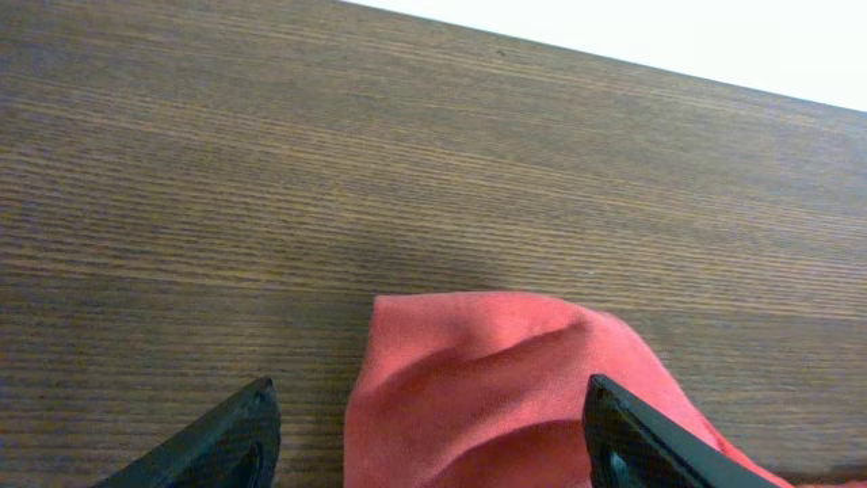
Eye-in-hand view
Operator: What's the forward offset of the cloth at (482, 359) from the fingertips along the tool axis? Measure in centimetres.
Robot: Roughly 4.3 centimetres.
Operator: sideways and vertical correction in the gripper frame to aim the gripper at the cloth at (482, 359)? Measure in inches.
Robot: It's 0.7 inches right and 1.0 inches down in the gripper's frame.
